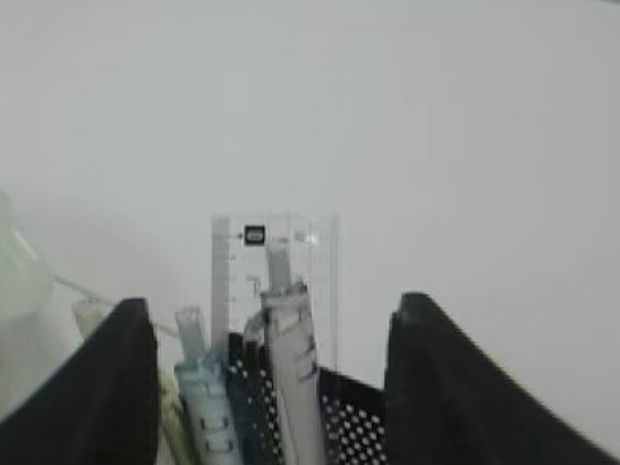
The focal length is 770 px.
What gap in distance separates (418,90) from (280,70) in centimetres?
10.2

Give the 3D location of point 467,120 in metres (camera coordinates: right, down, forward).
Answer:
(0.104, -0.074, 0.514)

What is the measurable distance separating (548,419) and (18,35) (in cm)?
59.5

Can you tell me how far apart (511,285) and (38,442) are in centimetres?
32.4

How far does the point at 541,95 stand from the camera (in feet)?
1.805

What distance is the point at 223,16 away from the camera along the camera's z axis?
648mm

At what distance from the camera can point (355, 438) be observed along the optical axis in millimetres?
188

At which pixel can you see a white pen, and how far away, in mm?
[298,413], 167 mm

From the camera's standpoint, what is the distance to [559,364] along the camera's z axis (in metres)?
0.339

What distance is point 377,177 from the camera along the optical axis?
0.451m

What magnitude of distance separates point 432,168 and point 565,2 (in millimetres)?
343

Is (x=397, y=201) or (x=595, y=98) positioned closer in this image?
(x=397, y=201)

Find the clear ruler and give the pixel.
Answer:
[239, 272]

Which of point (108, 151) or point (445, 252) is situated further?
point (108, 151)

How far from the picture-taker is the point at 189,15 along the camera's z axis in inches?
25.53

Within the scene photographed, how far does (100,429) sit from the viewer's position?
8.5 centimetres

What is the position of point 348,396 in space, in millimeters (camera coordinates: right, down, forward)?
(9, 38, 186)

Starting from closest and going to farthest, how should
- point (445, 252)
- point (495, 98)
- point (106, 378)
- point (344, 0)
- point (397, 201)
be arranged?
point (106, 378), point (445, 252), point (397, 201), point (495, 98), point (344, 0)

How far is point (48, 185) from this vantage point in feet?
1.399
